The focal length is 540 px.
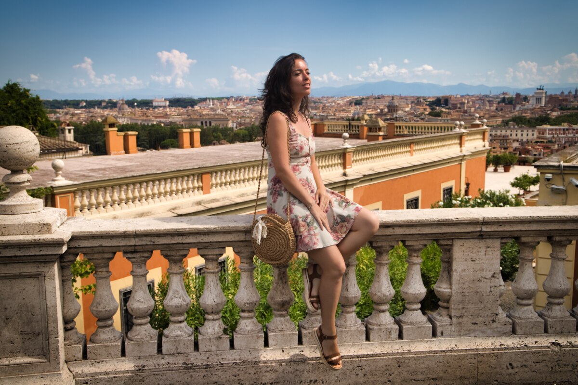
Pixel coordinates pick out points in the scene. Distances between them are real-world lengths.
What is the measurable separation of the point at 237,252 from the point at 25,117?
133 feet

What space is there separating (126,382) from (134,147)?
58.7 ft

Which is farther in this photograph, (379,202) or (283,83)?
(379,202)

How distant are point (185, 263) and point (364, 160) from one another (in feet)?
29.6

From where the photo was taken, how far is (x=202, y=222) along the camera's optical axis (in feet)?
9.23

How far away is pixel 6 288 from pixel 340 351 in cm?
167

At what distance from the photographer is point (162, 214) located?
10641 mm

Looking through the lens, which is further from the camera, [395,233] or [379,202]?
[379,202]

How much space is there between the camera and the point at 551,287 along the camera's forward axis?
303 cm

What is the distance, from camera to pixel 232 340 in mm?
2932

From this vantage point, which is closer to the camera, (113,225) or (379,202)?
(113,225)

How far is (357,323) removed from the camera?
2938mm

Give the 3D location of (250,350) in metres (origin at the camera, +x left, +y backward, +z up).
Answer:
(0.20, -2.83, -0.83)

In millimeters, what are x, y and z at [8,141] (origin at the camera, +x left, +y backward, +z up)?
(1268, -2445, 232)

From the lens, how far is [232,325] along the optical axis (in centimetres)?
398

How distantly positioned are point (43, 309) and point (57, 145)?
29.5 meters

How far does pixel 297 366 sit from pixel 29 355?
1316mm

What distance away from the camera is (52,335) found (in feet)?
8.51

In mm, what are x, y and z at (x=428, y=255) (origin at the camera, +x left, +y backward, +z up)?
(-2329, -8992, -1054)

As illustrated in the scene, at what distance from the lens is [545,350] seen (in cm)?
294

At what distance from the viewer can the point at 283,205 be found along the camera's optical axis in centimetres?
266
